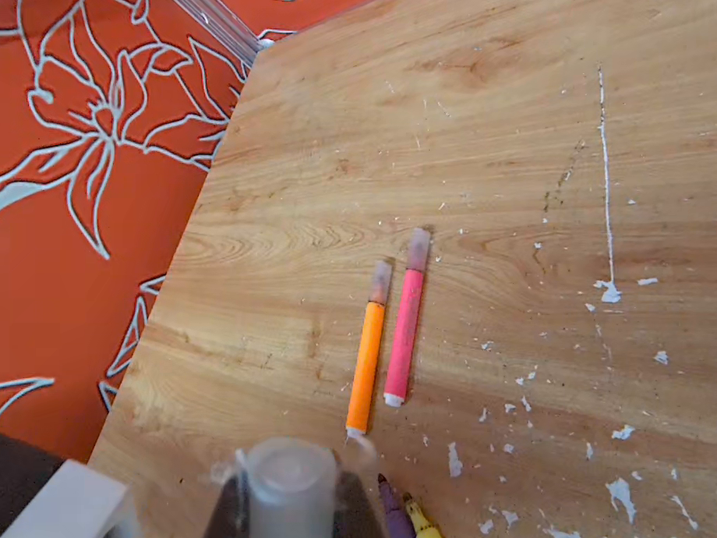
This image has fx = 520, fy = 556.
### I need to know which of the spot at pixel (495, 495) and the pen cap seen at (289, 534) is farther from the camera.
The spot at pixel (495, 495) is further.

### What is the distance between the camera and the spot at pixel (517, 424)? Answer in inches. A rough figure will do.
Maybe 14 inches.

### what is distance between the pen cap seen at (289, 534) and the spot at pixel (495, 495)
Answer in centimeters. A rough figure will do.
Around 29 centimeters.

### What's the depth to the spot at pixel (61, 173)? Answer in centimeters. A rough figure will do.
It's about 64 centimeters away.

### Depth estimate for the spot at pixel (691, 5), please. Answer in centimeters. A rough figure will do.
Around 39 centimeters.

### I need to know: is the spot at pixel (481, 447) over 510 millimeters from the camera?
No

